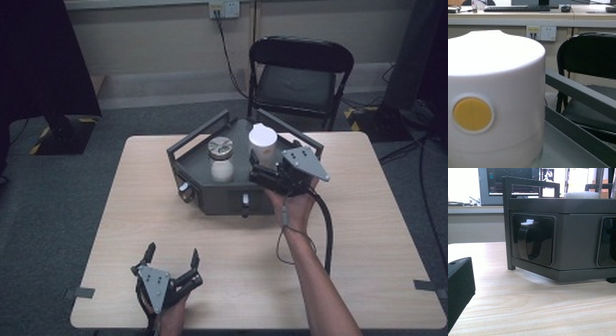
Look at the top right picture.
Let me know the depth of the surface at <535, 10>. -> Depth: 5.1 ft.
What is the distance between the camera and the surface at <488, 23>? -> Maybe 4.8 ft.
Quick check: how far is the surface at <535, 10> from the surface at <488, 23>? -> It's about 1.0 ft.
